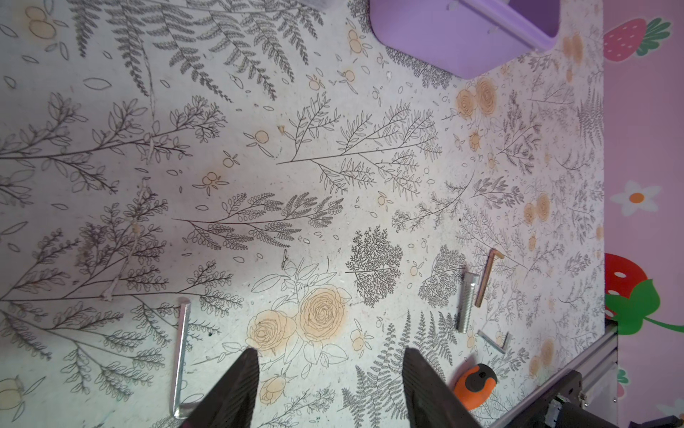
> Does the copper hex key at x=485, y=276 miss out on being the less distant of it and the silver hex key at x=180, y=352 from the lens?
yes
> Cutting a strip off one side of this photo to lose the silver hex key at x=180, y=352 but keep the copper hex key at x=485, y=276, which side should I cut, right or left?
left
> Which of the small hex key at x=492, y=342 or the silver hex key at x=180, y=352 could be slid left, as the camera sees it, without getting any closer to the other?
the silver hex key
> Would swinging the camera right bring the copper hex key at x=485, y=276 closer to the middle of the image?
yes
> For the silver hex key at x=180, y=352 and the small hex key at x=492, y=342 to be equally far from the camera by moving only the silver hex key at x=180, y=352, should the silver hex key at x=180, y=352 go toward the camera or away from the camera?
away from the camera
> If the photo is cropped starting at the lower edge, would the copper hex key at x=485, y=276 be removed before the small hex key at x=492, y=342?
no
